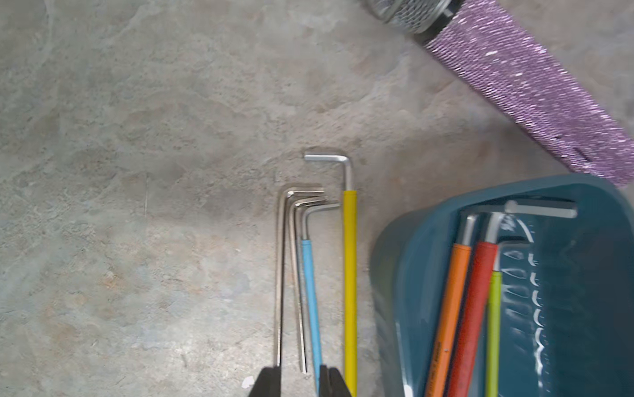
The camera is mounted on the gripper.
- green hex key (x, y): column 492, row 344
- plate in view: N.
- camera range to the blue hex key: 21 cm.
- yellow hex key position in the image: column 349, row 293
